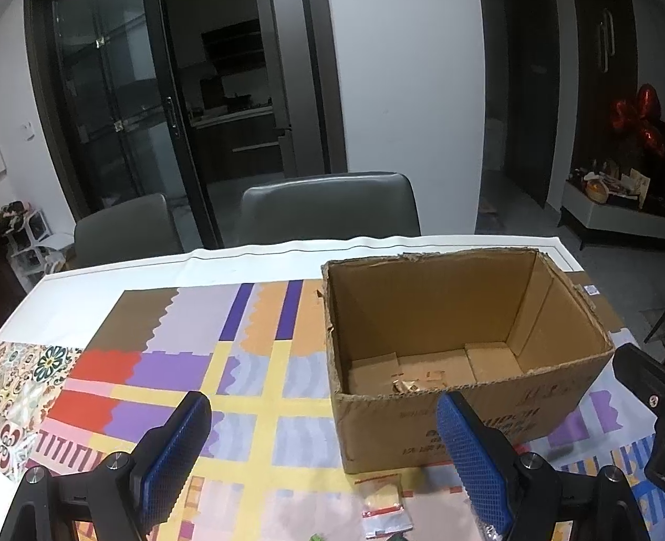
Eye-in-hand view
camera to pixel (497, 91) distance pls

2.8 m

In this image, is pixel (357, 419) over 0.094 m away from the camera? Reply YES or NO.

YES

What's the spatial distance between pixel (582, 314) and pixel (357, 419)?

0.2 m

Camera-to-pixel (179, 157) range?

1.4 m

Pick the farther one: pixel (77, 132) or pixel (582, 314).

pixel (77, 132)

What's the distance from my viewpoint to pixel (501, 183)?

2.9 m

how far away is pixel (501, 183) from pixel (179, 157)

2.9 m

